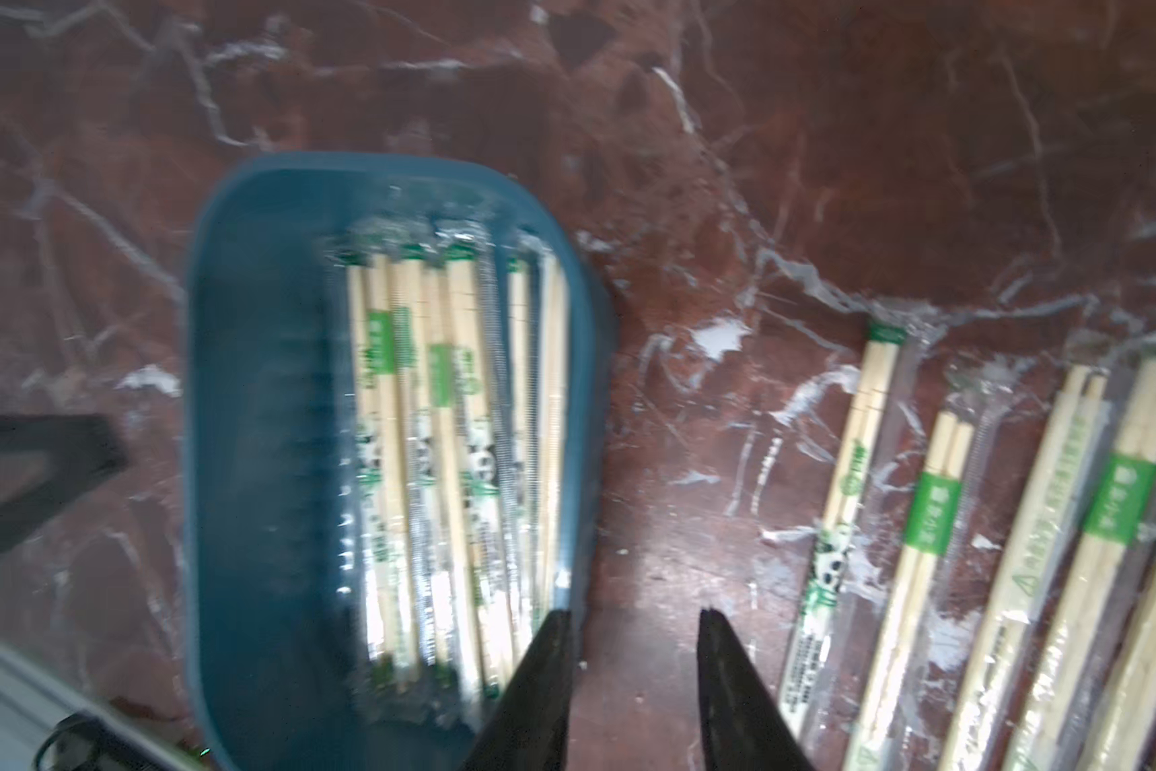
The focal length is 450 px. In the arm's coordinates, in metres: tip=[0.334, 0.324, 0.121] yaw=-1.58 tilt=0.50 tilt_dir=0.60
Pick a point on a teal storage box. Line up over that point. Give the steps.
Teal storage box: pixel (271, 621)
Spot straight below the gripper: (705, 484)
Error right in the image ≈ -0.195 m
Error up in the image ≈ -0.067 m
Image right, in the arm's axes = (cos(yaw), sin(yaw)) = (cos(-1.58), sin(-1.58)) = (-0.009, -1.000)
Image up, in the arm's axes = (-sin(yaw), cos(yaw)) = (1.000, -0.009)
Move = error right * image right + error up * image up = -0.195 * (-0.009, -1.000) + (-0.067) * (1.000, -0.009) = (-0.065, 0.196) m
Target = tip + move = (0.334, 0.324) + (-0.065, 0.196) = (0.269, 0.520) m
Length of the move = sqrt((-0.065)^2 + 0.196^2) = 0.206 m
Lined up already (within 0.02 m)? 0.206 >= 0.02, so no
